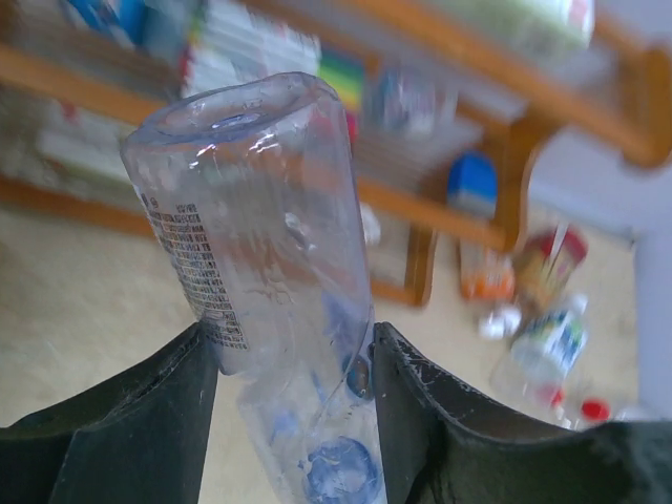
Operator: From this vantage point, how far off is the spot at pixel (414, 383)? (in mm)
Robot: ~91 millimeters.
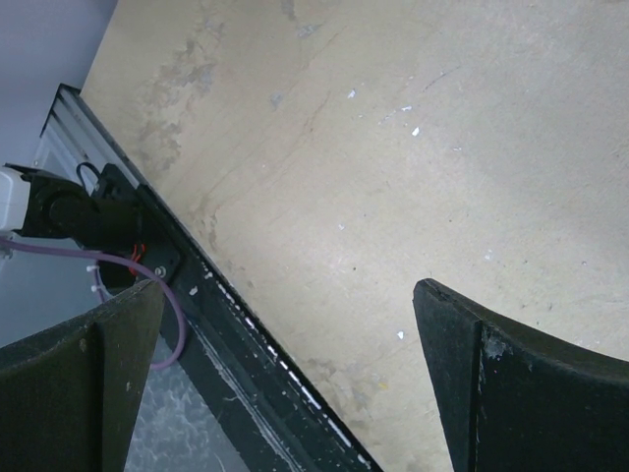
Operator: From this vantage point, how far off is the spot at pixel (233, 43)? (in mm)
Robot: ~459 millimeters.
